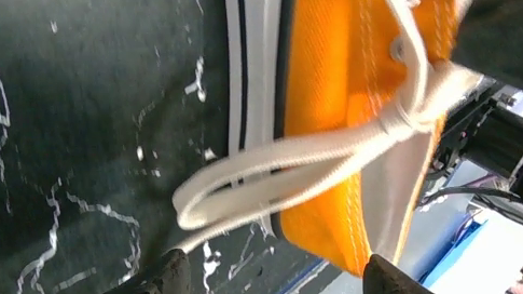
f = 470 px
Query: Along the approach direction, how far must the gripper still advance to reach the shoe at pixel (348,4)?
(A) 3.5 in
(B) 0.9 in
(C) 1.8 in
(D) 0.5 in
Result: C
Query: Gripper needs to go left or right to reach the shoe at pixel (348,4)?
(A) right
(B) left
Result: A
